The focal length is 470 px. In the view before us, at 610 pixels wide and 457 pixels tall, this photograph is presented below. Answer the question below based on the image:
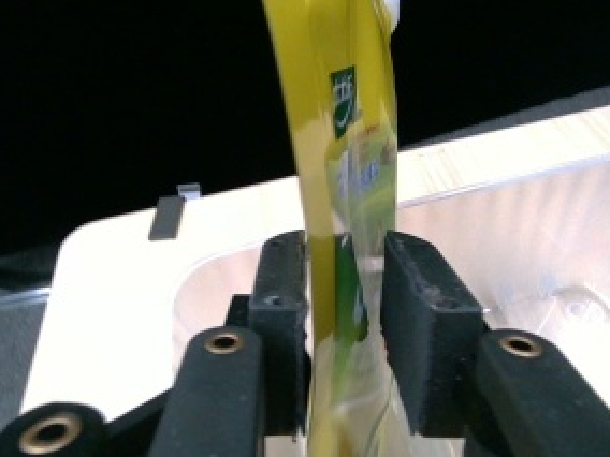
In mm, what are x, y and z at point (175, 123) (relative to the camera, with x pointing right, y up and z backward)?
(-244, 197, -875)

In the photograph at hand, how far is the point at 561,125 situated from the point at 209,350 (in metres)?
0.398

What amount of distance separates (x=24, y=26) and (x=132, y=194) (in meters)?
0.366

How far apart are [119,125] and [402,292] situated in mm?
887

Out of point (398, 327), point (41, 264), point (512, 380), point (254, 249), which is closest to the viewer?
point (512, 380)

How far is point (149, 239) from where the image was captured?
0.358 meters

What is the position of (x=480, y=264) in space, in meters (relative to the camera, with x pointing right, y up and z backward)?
(0.095, -0.020, -0.255)

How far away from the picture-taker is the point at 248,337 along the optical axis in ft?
0.229

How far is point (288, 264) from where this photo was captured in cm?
8.8

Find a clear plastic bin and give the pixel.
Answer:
[593,256]

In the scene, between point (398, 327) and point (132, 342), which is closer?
point (398, 327)

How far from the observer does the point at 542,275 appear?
26.9cm

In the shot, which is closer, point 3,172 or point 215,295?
point 215,295

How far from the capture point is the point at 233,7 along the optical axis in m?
0.736

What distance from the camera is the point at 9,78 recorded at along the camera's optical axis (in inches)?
30.92

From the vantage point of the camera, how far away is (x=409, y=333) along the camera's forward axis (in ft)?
0.265

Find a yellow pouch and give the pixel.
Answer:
[342,170]

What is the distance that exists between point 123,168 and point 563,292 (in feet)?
2.813

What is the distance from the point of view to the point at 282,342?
2.88 inches
